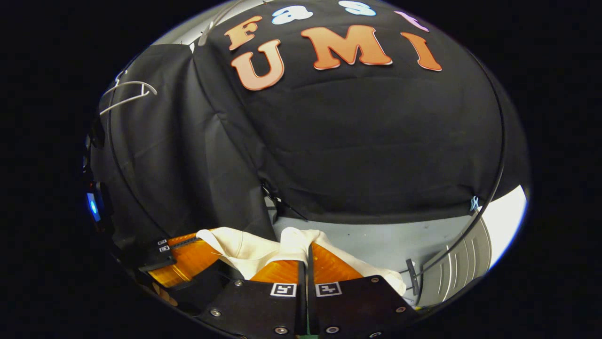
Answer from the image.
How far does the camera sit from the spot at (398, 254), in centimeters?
Roughly 72.0 centimeters.
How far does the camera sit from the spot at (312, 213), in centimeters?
Roughly 117.9 centimeters.
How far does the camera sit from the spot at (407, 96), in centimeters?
Roughly 50.0 centimeters.
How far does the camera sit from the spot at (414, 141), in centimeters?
Roughly 62.1 centimeters.
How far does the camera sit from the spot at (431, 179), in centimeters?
Roughly 69.1 centimeters.
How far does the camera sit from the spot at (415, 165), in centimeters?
Roughly 68.9 centimeters.
